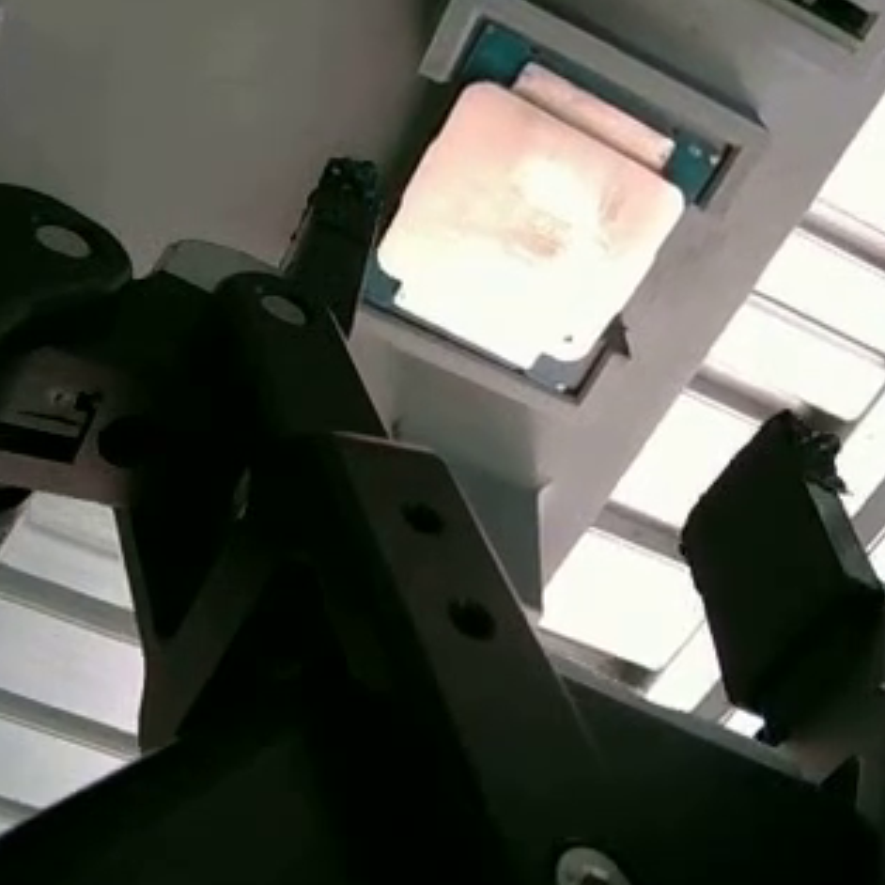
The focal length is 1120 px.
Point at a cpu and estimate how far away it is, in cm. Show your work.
Position in the image: (525, 224)
Endpoints: (413, 176), (626, 298)
Size in the image = √((626 - 413)² + (298 - 176)²) = 245 px
Actual size ≈ 4.3 cm
Depth = focal length · actual size / size in the image = 1120 · 4.3 / 245 = 19.7 cm
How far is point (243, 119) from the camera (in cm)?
19.8
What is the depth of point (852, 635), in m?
0.123
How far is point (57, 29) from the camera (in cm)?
19.0
